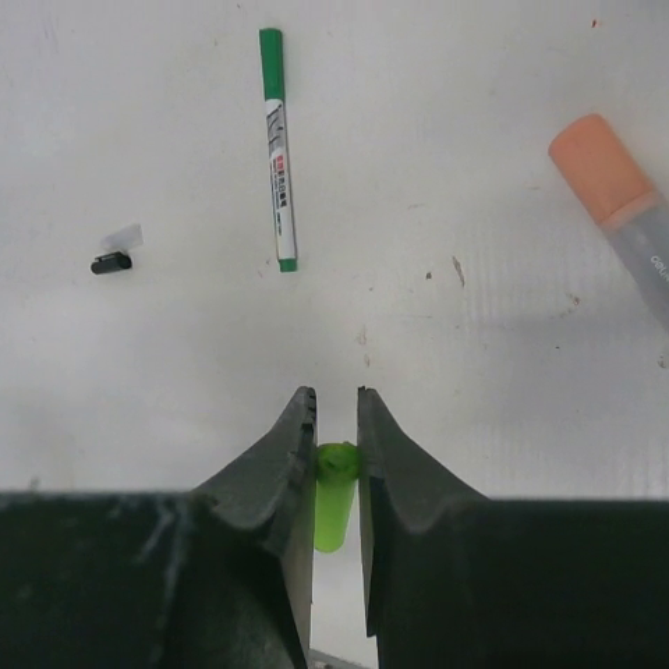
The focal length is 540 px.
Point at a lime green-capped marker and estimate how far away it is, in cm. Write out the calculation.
Position in the image: (269, 38)
Opposite edges: (270, 28), (286, 270)
Span in the image = √((286 - 270)² + (270 - 28)²) = 243 px
Physical span ≈ 13.8 cm
Distance = focal length × physical span / span in the image = 540 × 13.8 / 243 = 30.7 cm
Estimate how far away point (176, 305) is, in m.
0.392
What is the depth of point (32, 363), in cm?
52.4
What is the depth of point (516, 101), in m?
0.244
